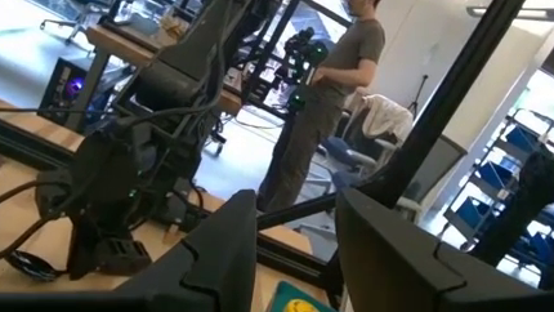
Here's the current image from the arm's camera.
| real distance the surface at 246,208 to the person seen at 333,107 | 224.7 centimetres |
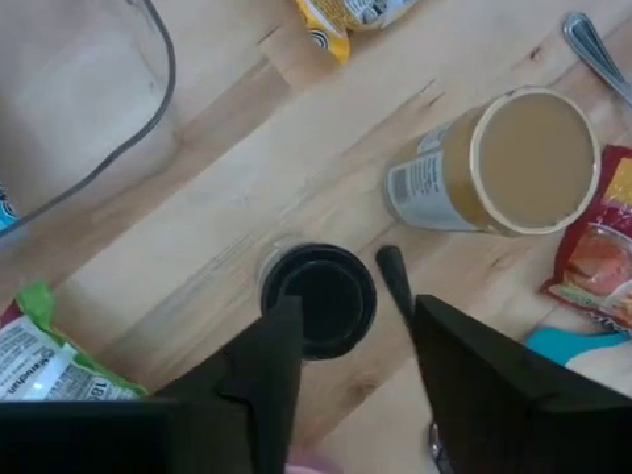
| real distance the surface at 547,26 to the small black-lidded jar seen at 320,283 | 25.6 centimetres |
